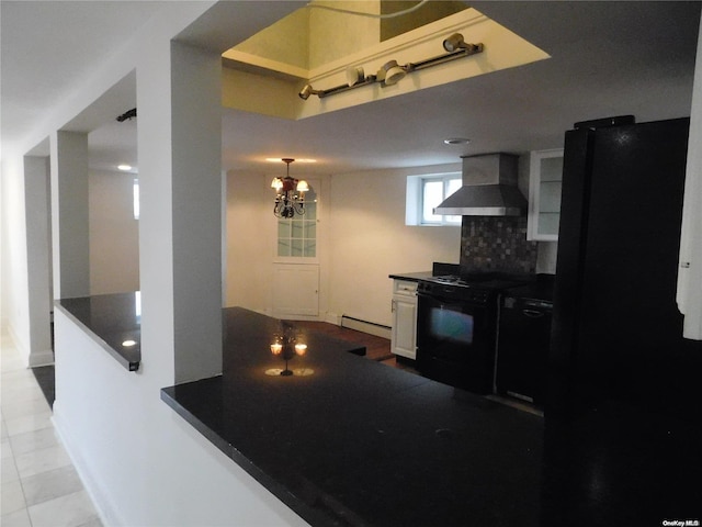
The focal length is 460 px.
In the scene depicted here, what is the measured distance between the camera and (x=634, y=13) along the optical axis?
1.34 meters

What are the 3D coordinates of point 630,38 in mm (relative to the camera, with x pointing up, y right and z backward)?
(738, 918, -1521)

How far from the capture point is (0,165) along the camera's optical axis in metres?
5.82

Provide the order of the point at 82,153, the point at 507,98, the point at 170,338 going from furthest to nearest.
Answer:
the point at 82,153 > the point at 507,98 > the point at 170,338

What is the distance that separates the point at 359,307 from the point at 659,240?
16.5 feet

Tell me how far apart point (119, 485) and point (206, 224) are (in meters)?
1.42

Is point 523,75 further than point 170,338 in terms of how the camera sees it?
Yes

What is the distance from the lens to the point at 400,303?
4.79m

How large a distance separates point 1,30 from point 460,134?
2613mm

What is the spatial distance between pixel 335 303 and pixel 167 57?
5.25 metres

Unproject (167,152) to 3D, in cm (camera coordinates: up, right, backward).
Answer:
(36, -60, -150)

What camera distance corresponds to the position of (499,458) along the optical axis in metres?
1.06

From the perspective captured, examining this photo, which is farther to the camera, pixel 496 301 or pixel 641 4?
pixel 496 301

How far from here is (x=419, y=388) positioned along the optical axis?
4.99ft

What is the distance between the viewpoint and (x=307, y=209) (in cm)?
670

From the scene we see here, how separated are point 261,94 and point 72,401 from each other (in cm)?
223

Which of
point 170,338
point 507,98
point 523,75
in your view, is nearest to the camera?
point 170,338

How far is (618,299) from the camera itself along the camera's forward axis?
1354mm

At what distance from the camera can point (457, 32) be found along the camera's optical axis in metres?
2.06

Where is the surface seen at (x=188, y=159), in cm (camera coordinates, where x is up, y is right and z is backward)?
(34, -53, -151)

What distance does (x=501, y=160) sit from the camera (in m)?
4.18

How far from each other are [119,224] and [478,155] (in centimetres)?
506

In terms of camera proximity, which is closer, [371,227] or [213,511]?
[213,511]
